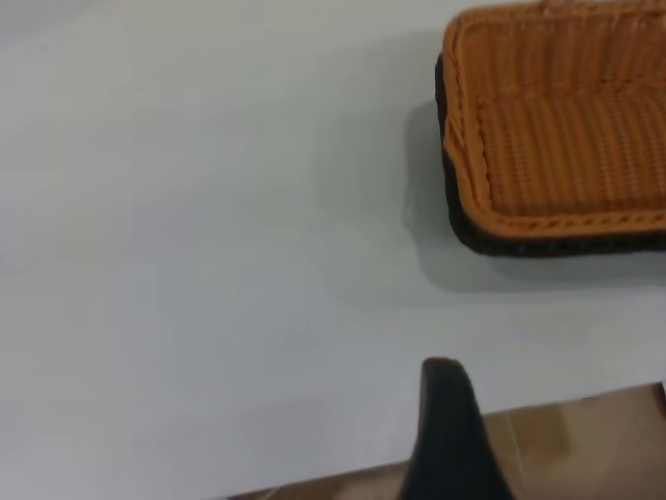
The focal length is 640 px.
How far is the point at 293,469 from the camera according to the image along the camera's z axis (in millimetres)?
530

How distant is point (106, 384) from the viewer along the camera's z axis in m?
0.548

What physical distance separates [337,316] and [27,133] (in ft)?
1.149

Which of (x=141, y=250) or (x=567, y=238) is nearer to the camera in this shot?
(x=567, y=238)

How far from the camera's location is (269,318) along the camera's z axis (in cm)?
57.2

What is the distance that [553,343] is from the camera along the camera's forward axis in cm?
57.3

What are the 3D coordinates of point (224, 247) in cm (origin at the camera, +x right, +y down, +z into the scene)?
(-10.8, -1.0, 59.3)

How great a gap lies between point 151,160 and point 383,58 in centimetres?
25.8

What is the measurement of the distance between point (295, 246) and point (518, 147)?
220 mm

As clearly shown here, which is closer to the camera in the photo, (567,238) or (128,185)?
(567,238)

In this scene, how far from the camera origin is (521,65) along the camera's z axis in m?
0.560

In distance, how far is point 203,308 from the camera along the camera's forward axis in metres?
0.573

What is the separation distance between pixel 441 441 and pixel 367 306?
1.586 ft

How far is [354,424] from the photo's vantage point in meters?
0.544

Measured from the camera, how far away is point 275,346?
564mm

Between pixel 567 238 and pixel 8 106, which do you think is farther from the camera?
pixel 8 106

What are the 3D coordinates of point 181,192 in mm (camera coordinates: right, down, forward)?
(-151, -62, 609)

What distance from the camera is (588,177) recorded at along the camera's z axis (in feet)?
1.823

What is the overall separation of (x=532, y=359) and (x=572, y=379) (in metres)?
0.038

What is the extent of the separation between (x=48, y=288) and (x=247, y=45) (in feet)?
1.019

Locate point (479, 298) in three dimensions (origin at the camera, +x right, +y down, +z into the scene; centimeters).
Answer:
(12.7, 3.7, 58.4)
